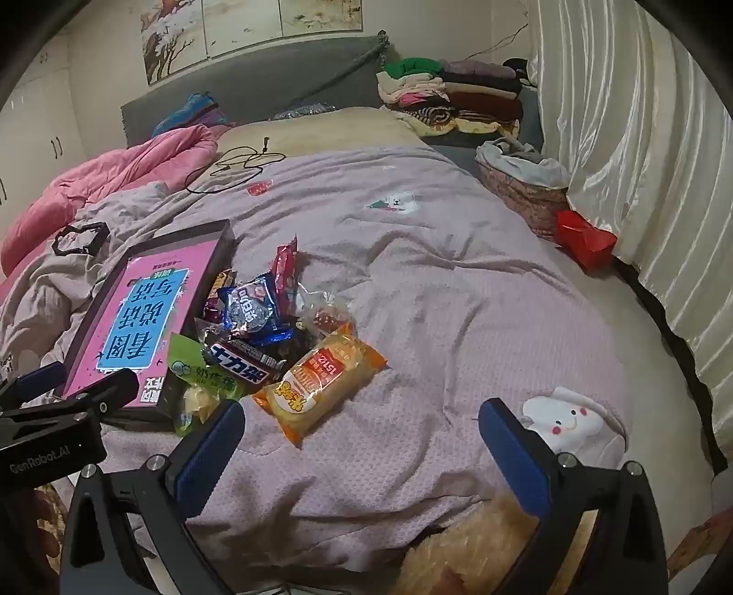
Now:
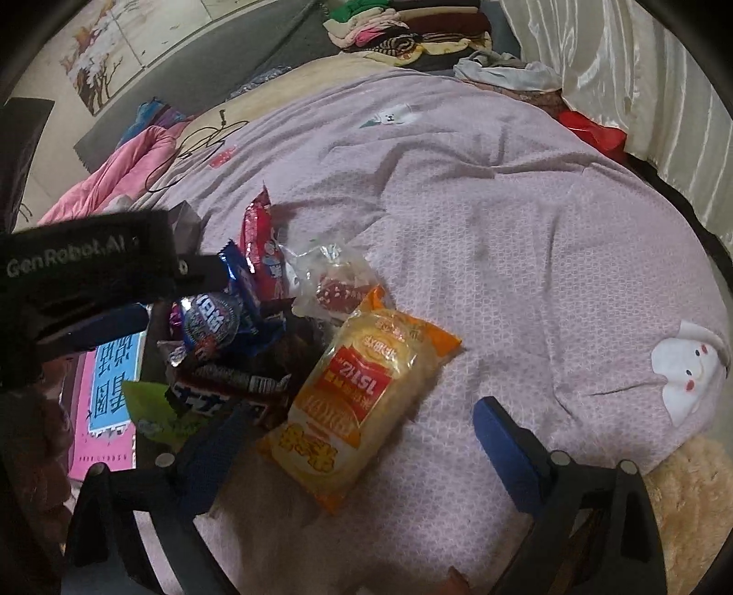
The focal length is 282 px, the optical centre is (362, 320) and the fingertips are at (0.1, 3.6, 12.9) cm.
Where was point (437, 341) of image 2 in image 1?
[373, 358]
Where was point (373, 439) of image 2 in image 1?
[327, 401]
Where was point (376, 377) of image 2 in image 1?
[336, 367]
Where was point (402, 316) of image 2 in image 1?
[358, 341]
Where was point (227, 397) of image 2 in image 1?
[246, 361]
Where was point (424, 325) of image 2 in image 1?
[368, 348]
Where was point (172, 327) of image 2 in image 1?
[206, 311]
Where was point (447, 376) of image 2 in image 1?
[375, 379]
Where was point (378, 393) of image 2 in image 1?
[335, 375]
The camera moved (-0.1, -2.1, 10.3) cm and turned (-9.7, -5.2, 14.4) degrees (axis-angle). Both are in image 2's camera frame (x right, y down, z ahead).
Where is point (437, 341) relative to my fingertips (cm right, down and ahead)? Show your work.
In image 1: (373, 358)
Lens distortion: small
With the camera's turn undone = (373, 358) rotated by (9.7, 5.2, -14.4) degrees = (402, 303)
Disparity in y = 303 - 341 = -38 px
Pixels from centre = 303 - 320 = -17 px
Depth = (focal length * move down - pixels from centre * move ahead) / disparity = (282 * (-2.1) - (-17) * 10.3) / (-38) = (-592.2 - (-175.1)) / (-38) = -417.1 / (-38) = 11.0 cm
Right of the camera = (x - centre x) * depth / focal length = (437 - 362) * 11.0 / 282 = 2.9 cm
Down from the camera = (y - centre y) * depth / focal length = (341 - 320) * 11.0 / 282 = 0.8 cm
Offset = (right, down, depth) - fingertips = (2.9, 0.8, 11.0) - (0.1, 3.6, 12.9) = (2.8, -2.8, -1.9) cm
Is that point where the fingertips would close? no
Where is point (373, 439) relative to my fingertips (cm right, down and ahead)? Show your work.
In image 1: (327, 401)
Lens distortion: small
With the camera's turn undone = (327, 401) rotated by (9.7, 5.2, -14.4) degrees = (368, 354)
Disparity in y = 354 - 439 = -85 px
Pixels from centre = 354 - 320 = 34 px
Depth = (focal length * move down - pixels from centre * move ahead) / disparity = (282 * (-2.1) - 34 * 10.3) / (-85) = (-592.2 - 350.2) / (-85) = -942.4 / (-85) = 11.1 cm
Right of the camera: about 0.4 cm
Down from the camera: about 5.0 cm
Offset = (right, down, depth) - fingertips = (0.4, 5.0, 11.1) - (0.1, 3.6, 12.9) = (0.3, 1.4, -1.8) cm
Is that point where the fingertips would close? yes
